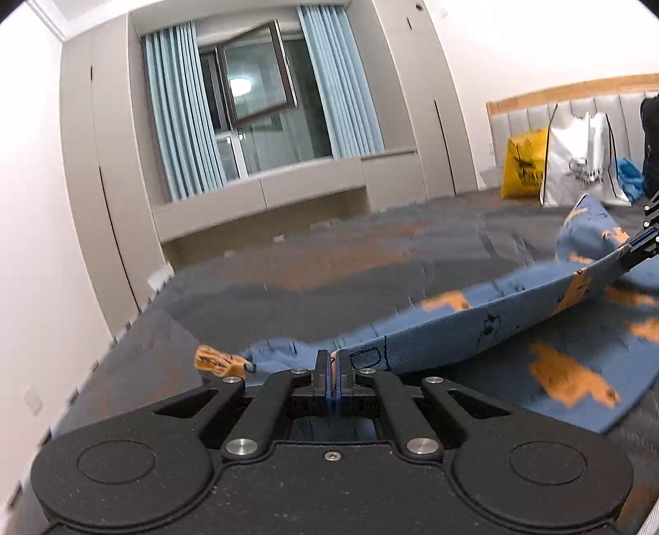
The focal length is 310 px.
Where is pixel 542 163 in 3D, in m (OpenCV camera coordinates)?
(0.730, -0.426, 0.855)

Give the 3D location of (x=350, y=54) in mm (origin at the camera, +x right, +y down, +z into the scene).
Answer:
(120, -1966, 2109)

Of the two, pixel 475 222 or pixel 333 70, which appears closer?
pixel 475 222

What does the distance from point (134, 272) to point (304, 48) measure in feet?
7.638

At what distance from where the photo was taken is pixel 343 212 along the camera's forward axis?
2.217 m

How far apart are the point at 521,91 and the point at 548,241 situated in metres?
1.654

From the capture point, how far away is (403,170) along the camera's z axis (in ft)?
6.589

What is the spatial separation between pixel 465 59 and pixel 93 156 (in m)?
2.681

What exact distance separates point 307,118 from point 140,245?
1828 mm

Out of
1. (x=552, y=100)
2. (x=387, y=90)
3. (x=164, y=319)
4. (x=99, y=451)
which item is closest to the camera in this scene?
(x=99, y=451)

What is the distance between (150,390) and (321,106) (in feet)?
8.828

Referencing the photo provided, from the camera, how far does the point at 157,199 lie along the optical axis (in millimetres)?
1732

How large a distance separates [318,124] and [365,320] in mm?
2562

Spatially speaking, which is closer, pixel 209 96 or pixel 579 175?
pixel 579 175

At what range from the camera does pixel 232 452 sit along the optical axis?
58 mm

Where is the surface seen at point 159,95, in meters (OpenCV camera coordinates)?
(-1.334, -1.421, 1.720)

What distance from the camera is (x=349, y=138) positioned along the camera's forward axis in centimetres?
227.2

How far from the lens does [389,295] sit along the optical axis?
44.0cm

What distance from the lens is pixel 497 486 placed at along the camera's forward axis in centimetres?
4.7

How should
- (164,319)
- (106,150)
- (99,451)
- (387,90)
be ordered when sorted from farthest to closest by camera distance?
(387,90) → (106,150) → (164,319) → (99,451)

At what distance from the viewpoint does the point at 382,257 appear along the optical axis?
65.1 centimetres

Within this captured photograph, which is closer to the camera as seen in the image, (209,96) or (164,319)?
(164,319)

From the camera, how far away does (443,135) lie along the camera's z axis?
2.050 meters
